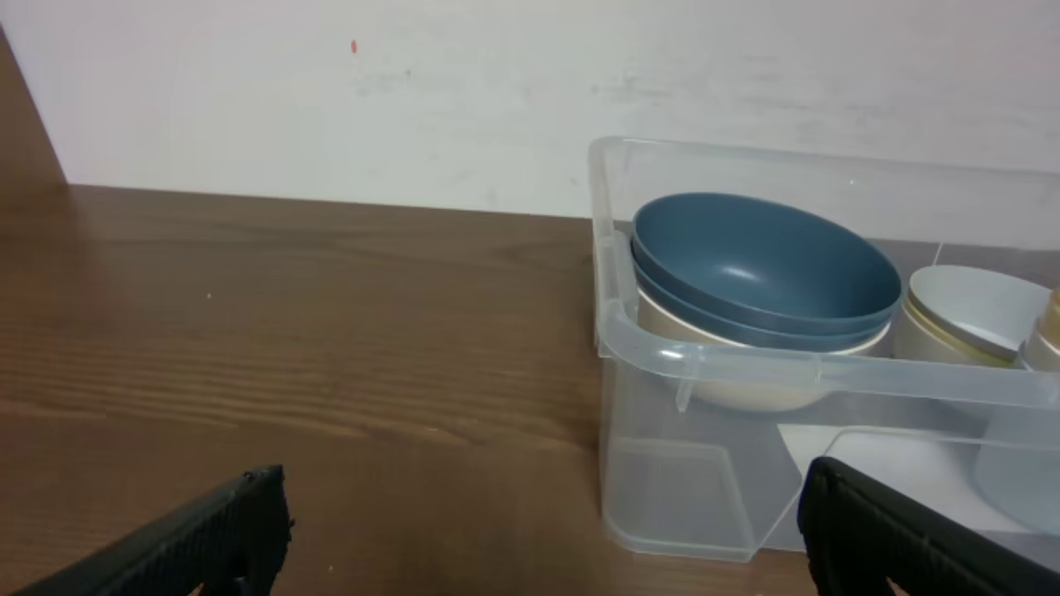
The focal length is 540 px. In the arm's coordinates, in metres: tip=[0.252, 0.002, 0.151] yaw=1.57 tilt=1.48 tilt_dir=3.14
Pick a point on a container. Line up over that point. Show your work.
Container: pixel (704, 462)
Spot straight below the gripper: below the picture
Gap right in the picture ≈ 0.079 m
Gap up in the picture ≈ 0.092 m
Picture right, in the arm's axes = (cos(yaw), sin(yaw)) = (cos(1.57), sin(1.57)) = (0.001, 1.000)
Picture up, in the arm's axes = (-sin(yaw), cos(yaw)) = (-1.000, 0.001)
Move = gap right × picture right + gap up × picture up = 0.079 × (0.001, 1.000) + 0.092 × (-1.000, 0.001) = (-0.092, 0.079) m
New position = tip + move = (0.252, 0.002) + (-0.092, 0.079) = (0.160, 0.081) m
Length of the move = √((-0.092)² + 0.079²) = 0.121 m
Lined up before moving (within 0.02 m)? 0.121 ≥ 0.02, so no
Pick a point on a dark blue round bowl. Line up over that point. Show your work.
Dark blue round bowl: pixel (767, 265)
Spot straight below the gripper: below the picture
Gap right in the picture ≈ 0.182 m
Gap up in the picture ≈ 0.293 m
Picture right, in the arm's axes = (cos(yaw), sin(yaw)) = (cos(1.57), sin(1.57)) = (0.001, 1.000)
Picture up, in the arm's axes = (-sin(yaw), cos(yaw)) = (-1.000, 0.001)
Move = gap right × picture right + gap up × picture up = 0.182 × (0.001, 1.000) + 0.293 × (-1.000, 0.001) = (-0.293, 0.182) m
New position = tip + move = (0.252, 0.002) + (-0.293, 0.182) = (-0.041, 0.184) m
Length of the move = √((-0.293)² + 0.182²) = 0.345 m
Lined up before moving (within 0.02 m)? 0.345 ≥ 0.02, so no
